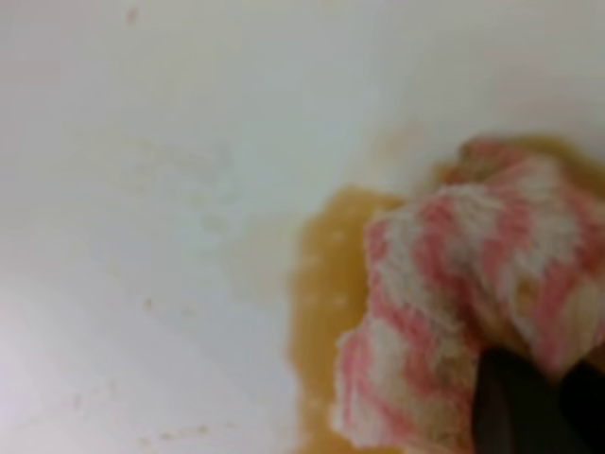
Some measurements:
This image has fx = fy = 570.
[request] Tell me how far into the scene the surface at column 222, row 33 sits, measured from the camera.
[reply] about 0.182 m
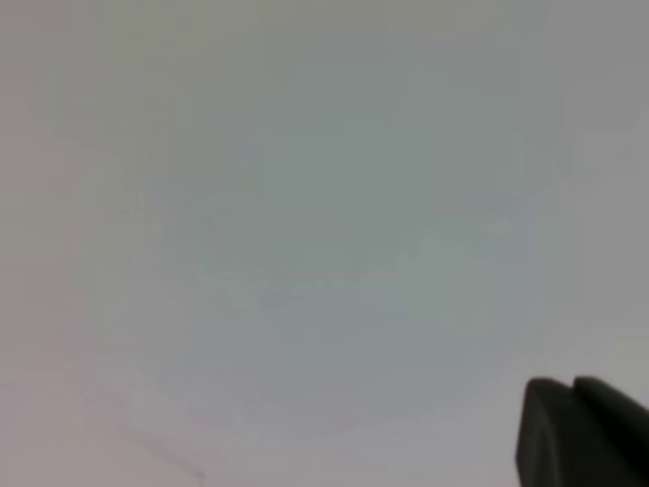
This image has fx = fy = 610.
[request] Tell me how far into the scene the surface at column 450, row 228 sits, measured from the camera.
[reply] about 0.418 m
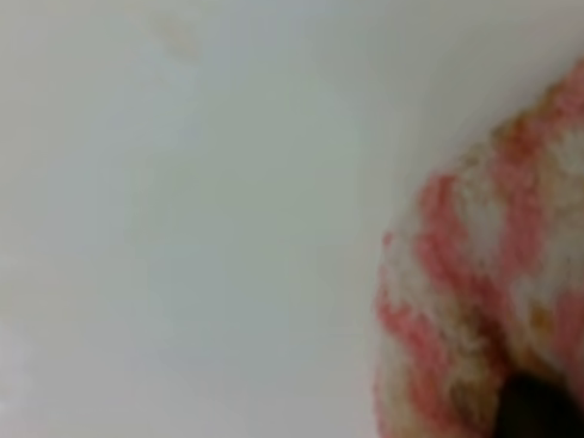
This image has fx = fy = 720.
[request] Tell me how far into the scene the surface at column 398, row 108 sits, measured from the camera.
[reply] about 0.139 m
